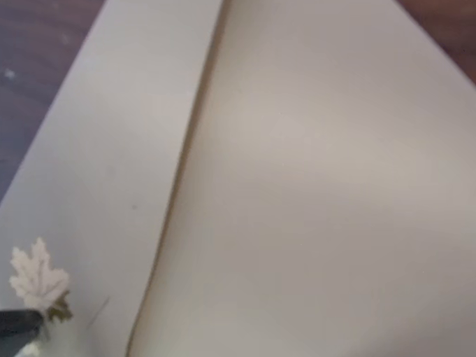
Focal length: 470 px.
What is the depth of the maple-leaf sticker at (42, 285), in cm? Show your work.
Real size ≈ 2.3 cm
Opposite edges: (14, 247), (67, 318)
Size in the image = sqrt((67 - 14)^2 + (318 - 247)^2) = 89 px
Depth = focal length * real size / size in the image = 470 * 2.3 / 89 = 12.1 cm
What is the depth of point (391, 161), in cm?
8.8
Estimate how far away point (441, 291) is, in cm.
8.9
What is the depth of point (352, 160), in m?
0.090
